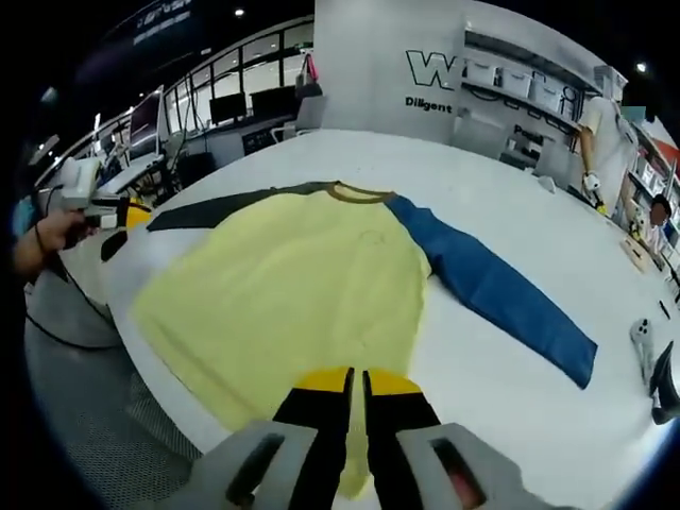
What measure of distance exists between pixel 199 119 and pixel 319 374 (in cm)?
625.4

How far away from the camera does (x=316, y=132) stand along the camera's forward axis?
0.98 metres

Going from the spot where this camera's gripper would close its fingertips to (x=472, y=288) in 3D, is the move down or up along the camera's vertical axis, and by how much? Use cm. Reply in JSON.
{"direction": "up", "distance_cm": 2.9}

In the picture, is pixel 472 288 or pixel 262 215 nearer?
pixel 472 288

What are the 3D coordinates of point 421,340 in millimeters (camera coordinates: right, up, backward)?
(66, -71, -200)

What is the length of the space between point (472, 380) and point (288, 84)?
13.514ft

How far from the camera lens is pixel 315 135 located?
0.91 m

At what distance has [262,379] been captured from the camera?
0.17 m

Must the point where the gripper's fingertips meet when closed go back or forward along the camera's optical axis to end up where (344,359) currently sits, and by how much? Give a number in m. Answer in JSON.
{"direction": "forward", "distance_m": 0.058}

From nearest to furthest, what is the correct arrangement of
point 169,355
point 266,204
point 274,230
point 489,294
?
point 169,355, point 489,294, point 274,230, point 266,204

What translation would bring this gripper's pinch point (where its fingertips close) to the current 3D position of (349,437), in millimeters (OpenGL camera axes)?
(-14, -74, -7)

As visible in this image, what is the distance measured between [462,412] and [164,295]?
1.213ft

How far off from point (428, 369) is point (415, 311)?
63 mm

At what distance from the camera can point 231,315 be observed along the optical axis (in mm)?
214

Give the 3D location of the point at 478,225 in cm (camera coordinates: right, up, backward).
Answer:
(22.6, 7.3, -35.5)

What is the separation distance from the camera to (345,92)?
2094 mm

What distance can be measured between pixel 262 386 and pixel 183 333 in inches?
4.70

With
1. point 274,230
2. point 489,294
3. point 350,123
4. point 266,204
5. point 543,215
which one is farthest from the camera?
point 350,123

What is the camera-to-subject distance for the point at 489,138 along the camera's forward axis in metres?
1.35

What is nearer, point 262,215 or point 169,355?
point 169,355

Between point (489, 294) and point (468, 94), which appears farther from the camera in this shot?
point (468, 94)

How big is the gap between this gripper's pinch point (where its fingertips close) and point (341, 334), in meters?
0.08

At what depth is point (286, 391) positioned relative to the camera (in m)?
0.16

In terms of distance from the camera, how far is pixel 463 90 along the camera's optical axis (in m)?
1.65

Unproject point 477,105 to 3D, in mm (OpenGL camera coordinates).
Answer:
(1357, 1752, -1693)

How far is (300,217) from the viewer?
0.35 m

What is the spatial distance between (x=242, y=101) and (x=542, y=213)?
3.34 meters
